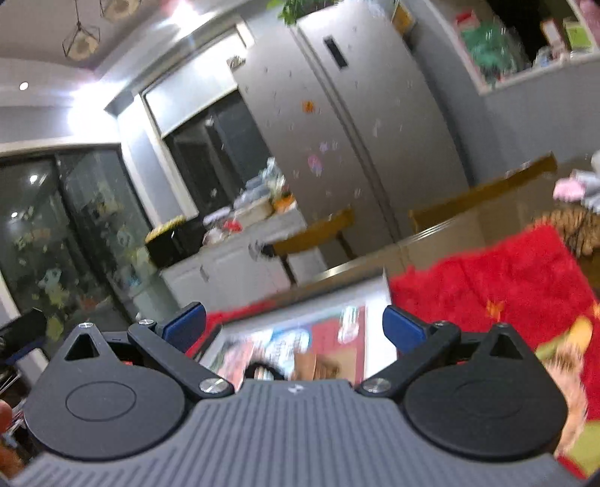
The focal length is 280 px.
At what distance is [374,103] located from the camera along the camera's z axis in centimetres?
128.2

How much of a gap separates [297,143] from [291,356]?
48.20 inches

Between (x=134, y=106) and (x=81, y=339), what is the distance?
9.808 ft

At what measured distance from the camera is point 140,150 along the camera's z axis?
2.345 meters

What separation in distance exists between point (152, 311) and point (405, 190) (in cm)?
217.5

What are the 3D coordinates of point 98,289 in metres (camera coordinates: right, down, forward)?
(-1.478, 0.382, 1.683)

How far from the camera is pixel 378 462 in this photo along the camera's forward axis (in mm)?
34

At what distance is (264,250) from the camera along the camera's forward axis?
1301mm

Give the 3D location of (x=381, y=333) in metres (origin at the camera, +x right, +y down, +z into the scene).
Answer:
(0.105, 0.118, 0.323)

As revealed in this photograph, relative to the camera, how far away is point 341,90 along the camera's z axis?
1.288 metres

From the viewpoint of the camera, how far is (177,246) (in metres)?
2.092

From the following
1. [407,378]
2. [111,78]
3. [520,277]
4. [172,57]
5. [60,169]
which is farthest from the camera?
[172,57]

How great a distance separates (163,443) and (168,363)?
0.030 metres

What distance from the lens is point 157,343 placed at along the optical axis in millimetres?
73

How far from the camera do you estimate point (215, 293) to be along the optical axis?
215.6 centimetres

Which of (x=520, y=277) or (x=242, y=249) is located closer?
(x=520, y=277)

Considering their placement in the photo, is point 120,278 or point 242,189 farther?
point 242,189
